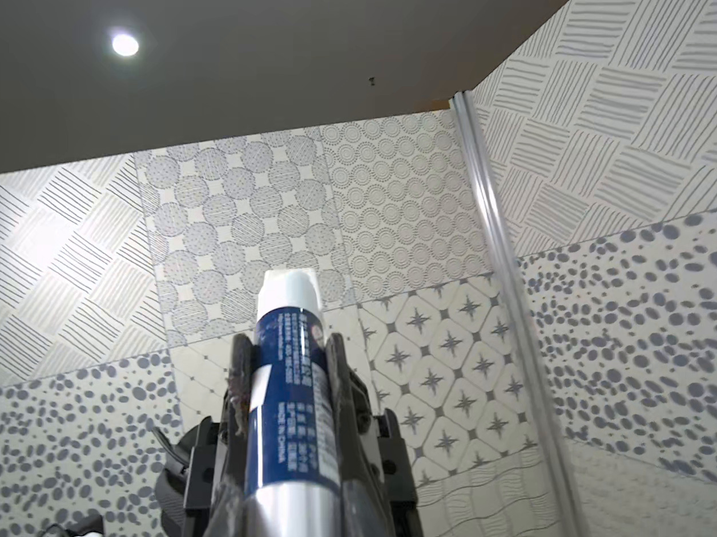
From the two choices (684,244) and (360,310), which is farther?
(360,310)

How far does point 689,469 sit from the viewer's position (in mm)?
630

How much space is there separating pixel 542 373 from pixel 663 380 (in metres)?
0.215

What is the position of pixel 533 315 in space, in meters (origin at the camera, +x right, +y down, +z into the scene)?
(0.336, 0.090, 0.839)

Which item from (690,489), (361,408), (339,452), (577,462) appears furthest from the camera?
(577,462)

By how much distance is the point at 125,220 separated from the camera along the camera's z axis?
0.612 meters

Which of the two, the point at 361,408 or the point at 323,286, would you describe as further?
the point at 323,286

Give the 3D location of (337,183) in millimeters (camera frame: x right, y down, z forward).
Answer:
(-48, -153, 759)

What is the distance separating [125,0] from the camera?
1.619 m

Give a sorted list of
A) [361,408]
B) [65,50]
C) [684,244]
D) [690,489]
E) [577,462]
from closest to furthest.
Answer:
1. [361,408]
2. [684,244]
3. [690,489]
4. [577,462]
5. [65,50]

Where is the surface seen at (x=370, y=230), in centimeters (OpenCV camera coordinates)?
(1.7, -6.9, 77.3)

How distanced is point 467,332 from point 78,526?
70.7 centimetres

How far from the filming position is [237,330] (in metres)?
0.656

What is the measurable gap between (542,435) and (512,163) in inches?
19.87

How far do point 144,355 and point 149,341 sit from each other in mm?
23

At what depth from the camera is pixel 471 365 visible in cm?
81.5

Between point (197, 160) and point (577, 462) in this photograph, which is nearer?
point (197, 160)

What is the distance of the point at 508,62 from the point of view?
0.772 m

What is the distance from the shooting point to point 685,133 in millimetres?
564

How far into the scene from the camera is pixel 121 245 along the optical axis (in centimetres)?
60.5

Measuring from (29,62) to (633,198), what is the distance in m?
2.465

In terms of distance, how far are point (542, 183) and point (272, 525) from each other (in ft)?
2.577

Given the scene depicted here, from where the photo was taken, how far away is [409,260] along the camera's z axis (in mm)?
797
